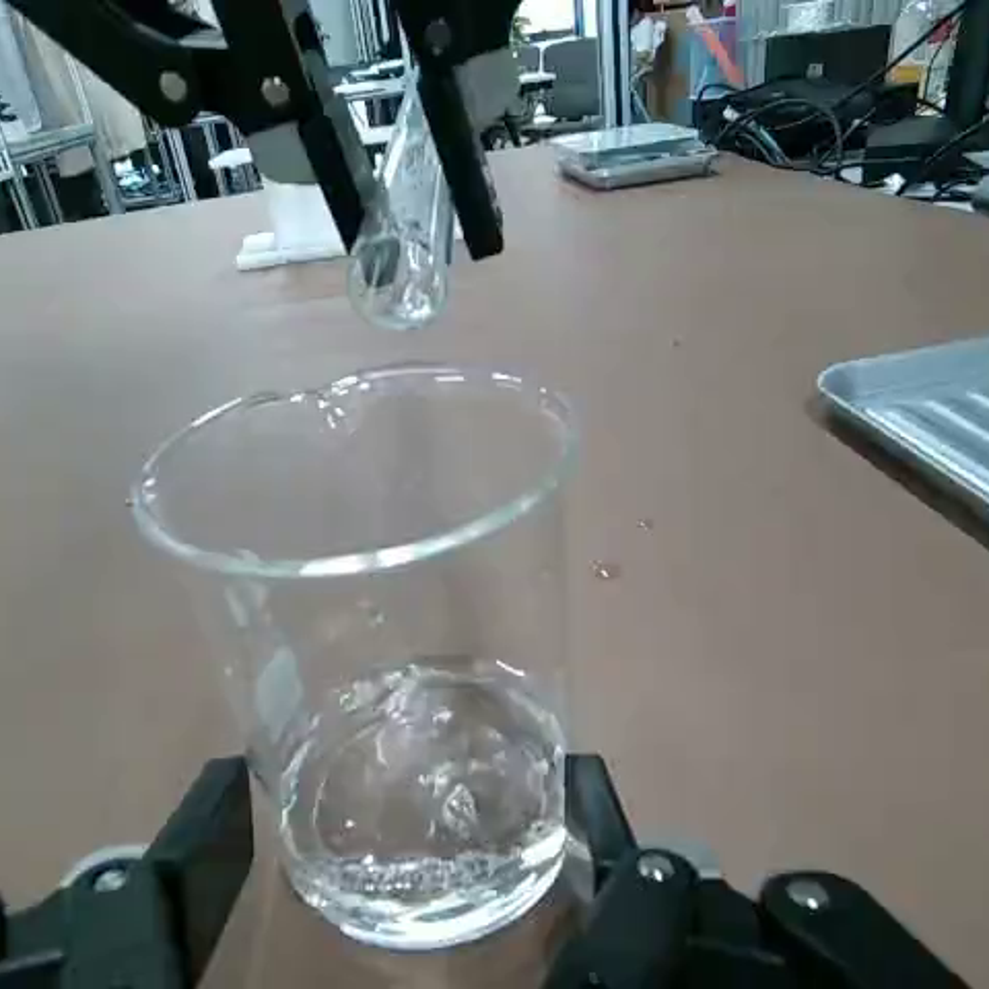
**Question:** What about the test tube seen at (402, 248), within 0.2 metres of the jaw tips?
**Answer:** yes

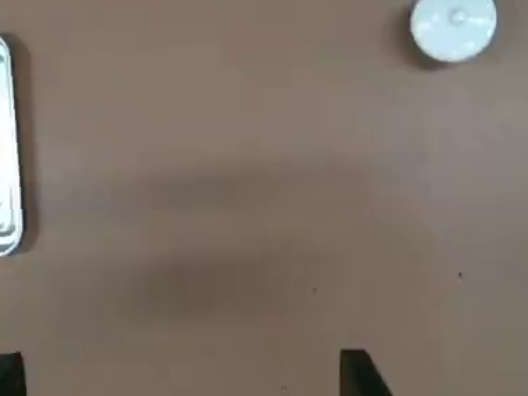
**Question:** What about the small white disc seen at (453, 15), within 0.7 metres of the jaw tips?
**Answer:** yes

